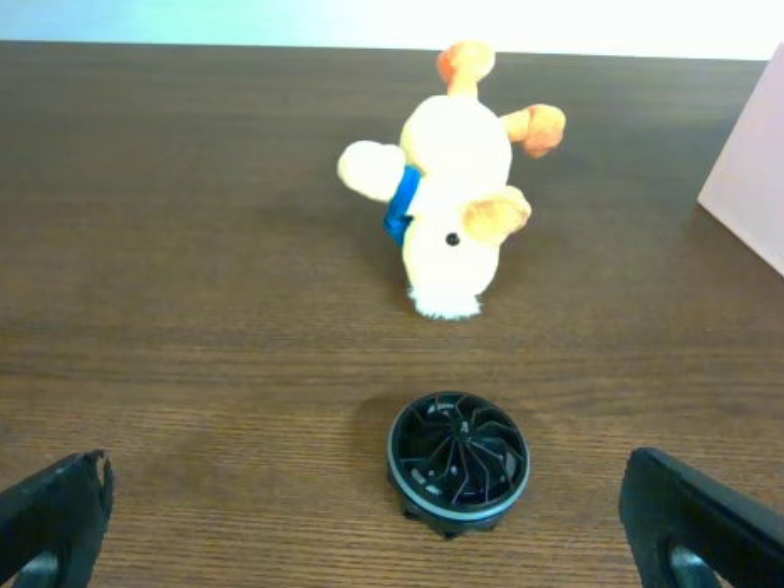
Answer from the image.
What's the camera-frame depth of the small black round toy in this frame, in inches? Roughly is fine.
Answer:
8
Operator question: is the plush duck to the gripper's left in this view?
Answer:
No
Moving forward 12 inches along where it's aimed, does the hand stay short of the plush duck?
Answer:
No
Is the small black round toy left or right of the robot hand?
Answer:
right
